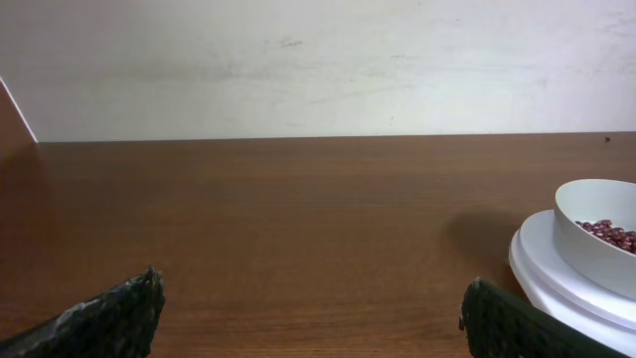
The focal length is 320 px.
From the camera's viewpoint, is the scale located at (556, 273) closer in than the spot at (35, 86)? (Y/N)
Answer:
Y
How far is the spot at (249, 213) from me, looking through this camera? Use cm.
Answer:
41.6 centimeters
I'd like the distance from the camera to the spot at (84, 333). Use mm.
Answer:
64 millimeters
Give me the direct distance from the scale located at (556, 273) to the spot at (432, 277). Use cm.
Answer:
10.2 centimeters
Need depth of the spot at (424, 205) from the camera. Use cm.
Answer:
42.3 centimeters
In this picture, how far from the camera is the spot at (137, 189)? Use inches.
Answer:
18.6 inches
